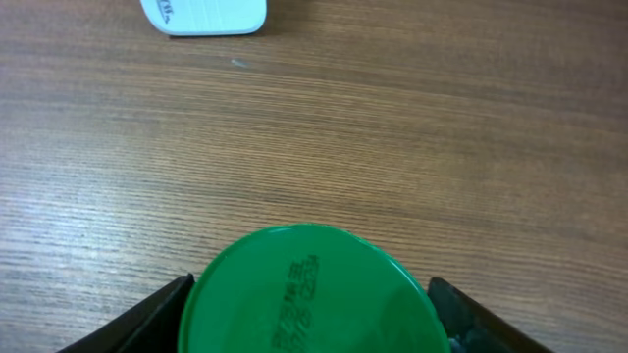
I can touch the white barcode scanner with my fingertips by moving 9.8 cm left, 8.0 cm up and 19.3 cm forward.
In this image, the depth of the green lid is roughly 7.8 cm.
I need to move sideways to line up with the green lid, and the move is 0.2 cm left.
